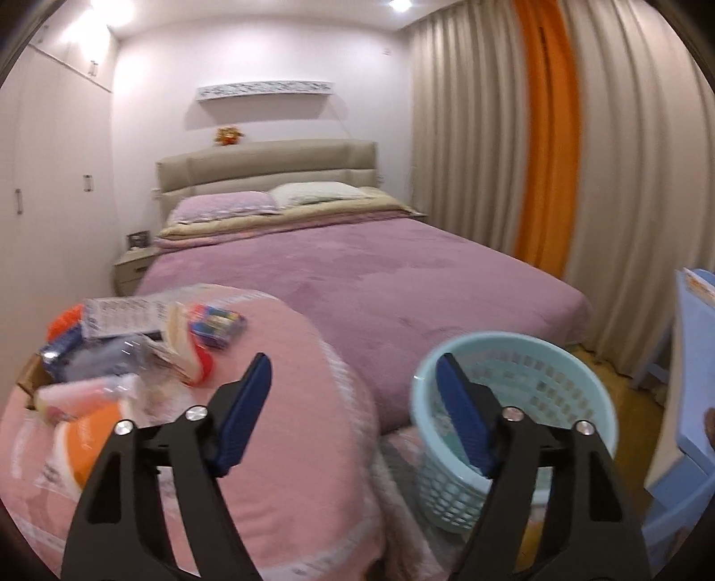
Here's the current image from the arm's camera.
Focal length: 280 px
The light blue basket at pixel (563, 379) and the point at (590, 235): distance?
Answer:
Roughly 1457 millimetres
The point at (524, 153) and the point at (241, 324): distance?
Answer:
Roughly 1936 millimetres
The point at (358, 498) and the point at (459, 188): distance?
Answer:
Roughly 2340 millimetres
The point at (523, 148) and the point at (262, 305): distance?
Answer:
Roughly 1895 millimetres
